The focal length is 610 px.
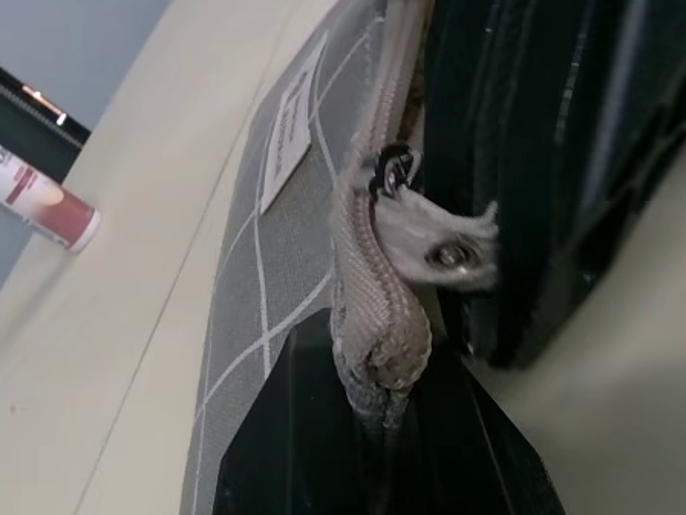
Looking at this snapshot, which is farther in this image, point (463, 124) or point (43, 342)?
point (43, 342)

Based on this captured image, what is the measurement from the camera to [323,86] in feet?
0.48

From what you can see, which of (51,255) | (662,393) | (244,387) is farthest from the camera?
(51,255)

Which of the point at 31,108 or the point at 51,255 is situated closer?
the point at 51,255

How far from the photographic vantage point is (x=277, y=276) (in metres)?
0.13

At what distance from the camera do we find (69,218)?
450 mm

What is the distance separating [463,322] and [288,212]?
0.230ft

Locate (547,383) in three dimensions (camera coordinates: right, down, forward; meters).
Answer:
(0.034, 0.021, 0.104)

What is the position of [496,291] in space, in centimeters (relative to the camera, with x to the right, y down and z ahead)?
(1.8, 0.4, 7.4)

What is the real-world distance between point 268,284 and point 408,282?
7.0 cm

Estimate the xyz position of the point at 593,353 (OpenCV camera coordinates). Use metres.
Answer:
(0.041, 0.016, 0.103)

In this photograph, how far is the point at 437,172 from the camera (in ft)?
0.24

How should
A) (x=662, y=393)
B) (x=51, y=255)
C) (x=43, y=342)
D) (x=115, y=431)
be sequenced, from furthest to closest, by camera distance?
(x=51, y=255) > (x=43, y=342) > (x=115, y=431) > (x=662, y=393)

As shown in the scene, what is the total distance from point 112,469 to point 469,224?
0.677 ft

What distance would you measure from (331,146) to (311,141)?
0.01m

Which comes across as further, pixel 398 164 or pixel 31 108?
pixel 31 108

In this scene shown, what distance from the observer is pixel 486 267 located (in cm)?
7.1

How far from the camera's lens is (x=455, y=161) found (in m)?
0.07

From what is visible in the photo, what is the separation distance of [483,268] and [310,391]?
2.4 centimetres

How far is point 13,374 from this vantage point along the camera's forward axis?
406 millimetres

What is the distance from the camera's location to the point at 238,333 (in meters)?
0.14

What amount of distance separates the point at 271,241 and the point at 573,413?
0.247ft

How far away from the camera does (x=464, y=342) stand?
0.08 metres
